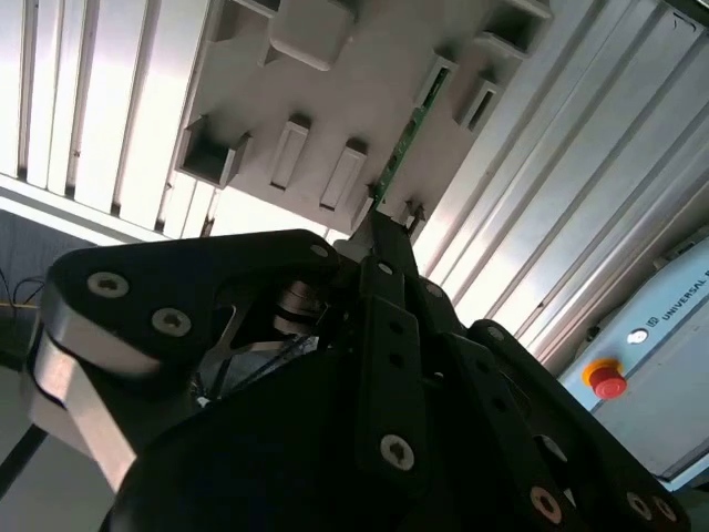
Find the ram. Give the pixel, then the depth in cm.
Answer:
x=404, y=137, 32.7 centimeters
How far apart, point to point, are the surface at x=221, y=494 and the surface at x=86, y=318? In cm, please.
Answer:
3.5 centimeters
